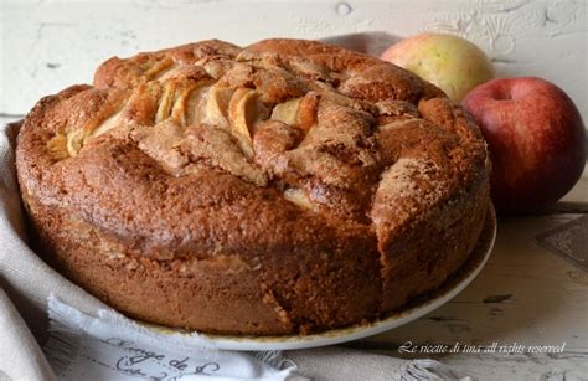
Operator: How far off is the yellow green apple at 443,61 from the round cake at 254,185?
Robot: About 26.1 centimeters.
Operator: In the real world, how long is the yellow green apple at 443,61?
Robot: About 7.4 centimeters.
Operator: Tell me: the white ceramic plate at 380,324 or the yellow green apple at 443,61, which is nearer the camera?
Robot: The white ceramic plate.
Operator: how long is the round cake at 254,185 actually, not in the image
Robot: About 22.6 centimeters.
